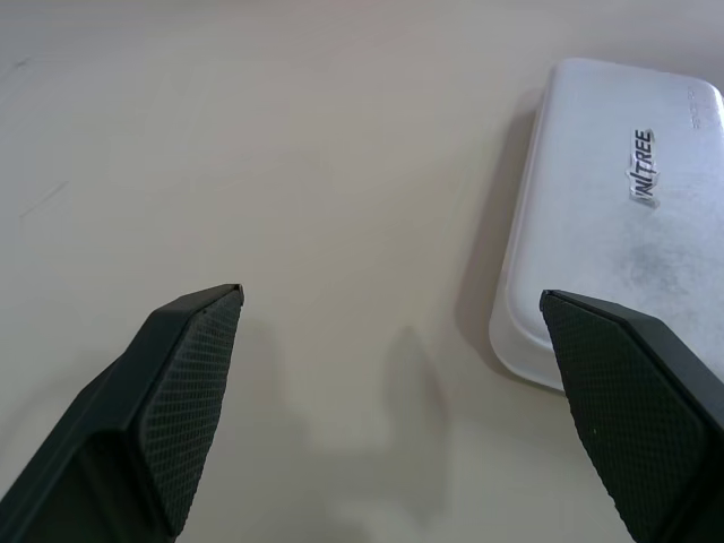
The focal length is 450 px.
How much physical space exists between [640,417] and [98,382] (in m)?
0.08

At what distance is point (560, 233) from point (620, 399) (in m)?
0.10

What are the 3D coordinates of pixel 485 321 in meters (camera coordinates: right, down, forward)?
(0.048, 0.019, 0.173)

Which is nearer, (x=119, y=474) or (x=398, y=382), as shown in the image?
(x=119, y=474)

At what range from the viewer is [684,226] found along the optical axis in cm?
15.8

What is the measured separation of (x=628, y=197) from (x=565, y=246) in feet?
0.13

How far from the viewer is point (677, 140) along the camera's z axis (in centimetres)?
18.7

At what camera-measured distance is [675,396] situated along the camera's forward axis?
0.06 meters

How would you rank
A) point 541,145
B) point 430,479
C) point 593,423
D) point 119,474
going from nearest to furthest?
1. point 119,474
2. point 593,423
3. point 430,479
4. point 541,145

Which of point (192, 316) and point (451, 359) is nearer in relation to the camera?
point (192, 316)

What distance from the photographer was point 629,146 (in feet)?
0.61

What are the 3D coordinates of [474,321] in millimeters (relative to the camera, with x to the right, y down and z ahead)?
(44, 19, 173)

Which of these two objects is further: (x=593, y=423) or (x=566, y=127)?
(x=566, y=127)

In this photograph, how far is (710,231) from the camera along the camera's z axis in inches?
6.19

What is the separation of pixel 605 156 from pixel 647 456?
0.490ft

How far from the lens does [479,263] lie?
0.19m

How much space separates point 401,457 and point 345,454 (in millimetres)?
18

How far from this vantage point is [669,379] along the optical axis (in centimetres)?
6.3

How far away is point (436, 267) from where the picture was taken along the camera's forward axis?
0.19m

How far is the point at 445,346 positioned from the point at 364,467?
0.172 ft

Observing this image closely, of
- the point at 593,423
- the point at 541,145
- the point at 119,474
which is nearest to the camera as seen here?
the point at 119,474

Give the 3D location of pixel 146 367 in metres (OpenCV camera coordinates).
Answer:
(-0.031, 0.014, 0.064)

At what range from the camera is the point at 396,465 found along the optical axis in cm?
14.1
